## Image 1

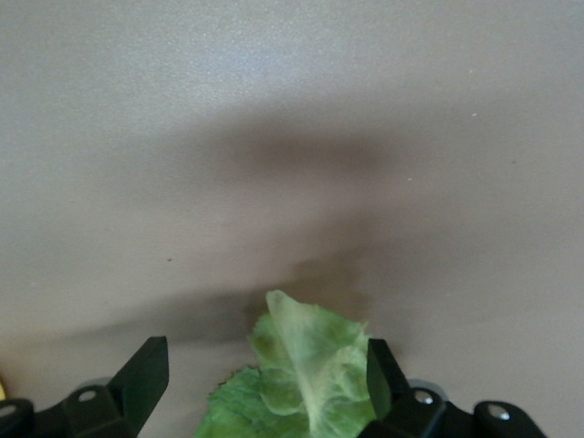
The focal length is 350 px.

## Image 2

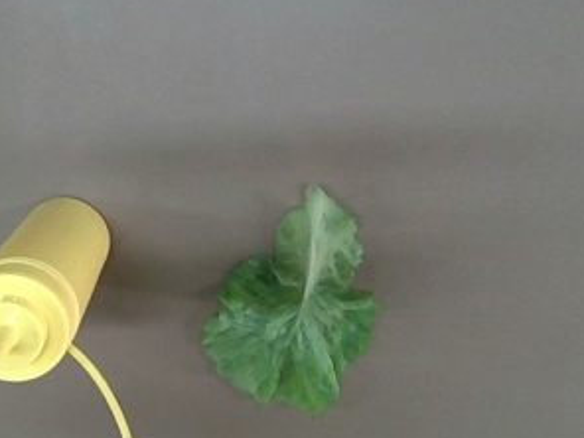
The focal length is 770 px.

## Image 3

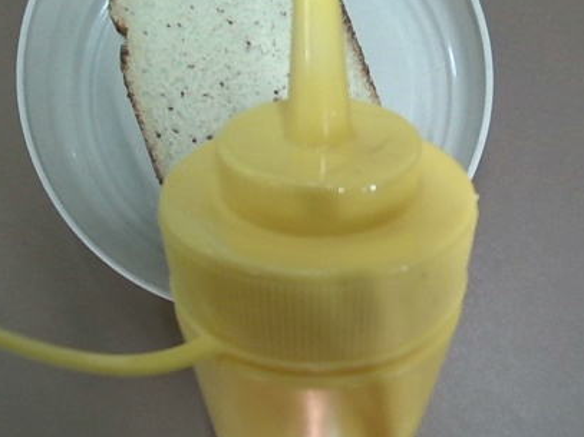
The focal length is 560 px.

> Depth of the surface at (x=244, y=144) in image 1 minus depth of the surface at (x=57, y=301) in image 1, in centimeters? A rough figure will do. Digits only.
-2
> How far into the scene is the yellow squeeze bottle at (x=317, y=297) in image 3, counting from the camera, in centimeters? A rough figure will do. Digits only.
9
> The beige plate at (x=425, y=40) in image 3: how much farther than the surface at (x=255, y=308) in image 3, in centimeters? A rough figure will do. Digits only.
16
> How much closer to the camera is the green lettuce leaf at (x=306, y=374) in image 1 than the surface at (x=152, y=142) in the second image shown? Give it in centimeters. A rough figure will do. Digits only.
38
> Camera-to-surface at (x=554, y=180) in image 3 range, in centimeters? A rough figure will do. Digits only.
25
